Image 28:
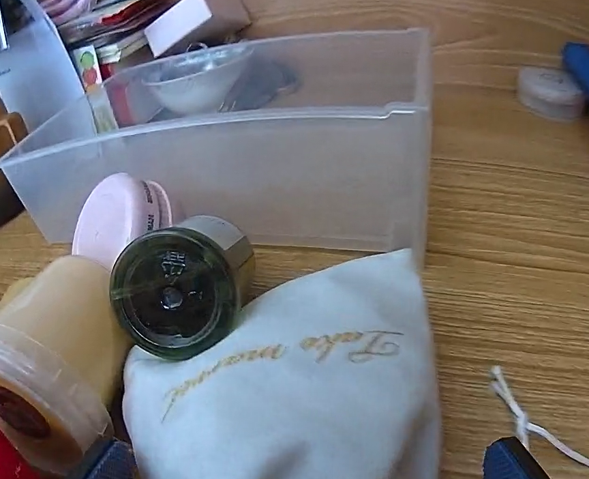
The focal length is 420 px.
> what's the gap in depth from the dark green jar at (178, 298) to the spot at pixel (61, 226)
Behind the dark green jar at (178, 298), at a greater camera distance, sits the spot at pixel (61, 226), by 130 mm.
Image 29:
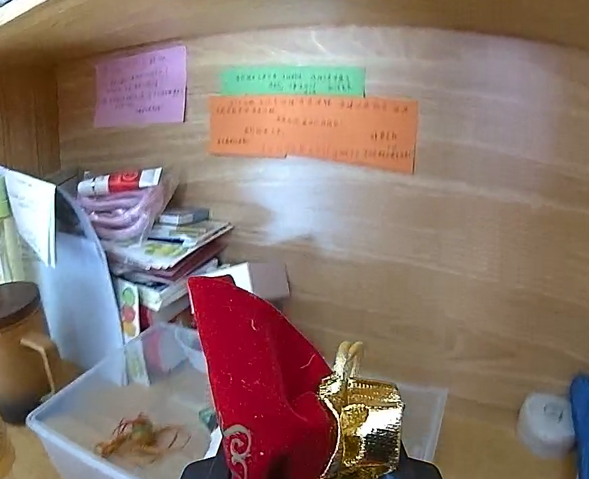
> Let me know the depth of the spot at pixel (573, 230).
The distance between the lens and the spot at pixel (573, 230) is 303 mm.
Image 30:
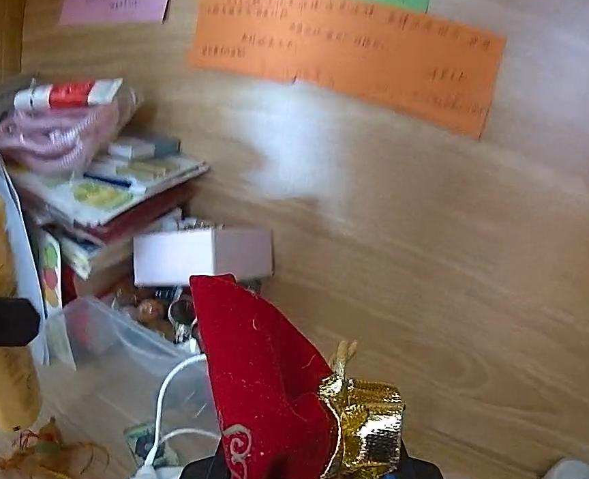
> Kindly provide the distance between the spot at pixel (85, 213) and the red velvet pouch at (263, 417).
The distance of the spot at pixel (85, 213) from the red velvet pouch at (263, 417) is about 201 mm.
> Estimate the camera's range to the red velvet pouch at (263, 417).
Looking through the camera, the red velvet pouch at (263, 417) is about 81 mm away.
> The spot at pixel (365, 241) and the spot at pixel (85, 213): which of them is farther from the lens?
Comparing how far the spot at pixel (365, 241) and the spot at pixel (85, 213) are from the camera, the farther is the spot at pixel (365, 241).
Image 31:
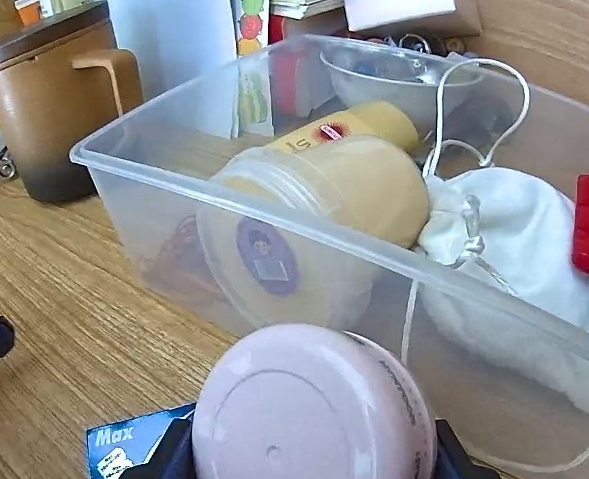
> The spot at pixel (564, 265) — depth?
Seen from the camera, the spot at pixel (564, 265) lies at a depth of 127 mm.
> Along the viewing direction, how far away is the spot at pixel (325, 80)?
The spot at pixel (325, 80) is at a depth of 253 mm.
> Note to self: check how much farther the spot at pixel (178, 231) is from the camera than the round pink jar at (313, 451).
The depth gap between the round pink jar at (313, 451) and the farther spot at pixel (178, 231) is 49 mm.
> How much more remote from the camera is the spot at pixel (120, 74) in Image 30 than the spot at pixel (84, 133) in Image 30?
The depth offset of the spot at pixel (120, 74) in Image 30 relative to the spot at pixel (84, 133) in Image 30 is 72 mm.
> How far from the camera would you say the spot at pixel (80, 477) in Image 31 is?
The distance between the lens and the spot at pixel (80, 477) in Image 31 is 118 mm.
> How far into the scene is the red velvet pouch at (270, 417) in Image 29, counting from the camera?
The camera is separated from the red velvet pouch at (270, 417) in Image 29 by 81 mm.
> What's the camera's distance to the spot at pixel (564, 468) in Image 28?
In camera coordinates, the spot at pixel (564, 468) in Image 28 has a depth of 103 mm.
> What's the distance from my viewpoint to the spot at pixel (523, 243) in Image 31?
The distance from the camera to the spot at pixel (523, 243) in Image 31 is 140 mm.
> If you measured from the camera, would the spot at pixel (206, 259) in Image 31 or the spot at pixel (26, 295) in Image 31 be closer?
Comparing the spot at pixel (206, 259) in Image 31 and the spot at pixel (26, 295) in Image 31, the smaller distance from the camera belongs to the spot at pixel (206, 259) in Image 31.
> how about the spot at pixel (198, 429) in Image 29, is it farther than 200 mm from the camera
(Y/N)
Y
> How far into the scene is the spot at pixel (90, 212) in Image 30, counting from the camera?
Along the camera's viewing axis, the spot at pixel (90, 212) in Image 30 is 234 mm out.
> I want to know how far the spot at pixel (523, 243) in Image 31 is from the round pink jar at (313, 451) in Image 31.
Measured in 3D, the distance from the spot at pixel (523, 243) in Image 31 to the round pink jar at (313, 451) in Image 31 is 110 mm.
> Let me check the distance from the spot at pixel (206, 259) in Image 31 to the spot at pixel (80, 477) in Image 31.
The straight-line distance between the spot at pixel (206, 259) in Image 31 and the spot at pixel (80, 477) in Image 31 is 91 mm.
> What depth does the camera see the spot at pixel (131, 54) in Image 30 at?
Looking through the camera, the spot at pixel (131, 54) in Image 30 is about 314 mm away.
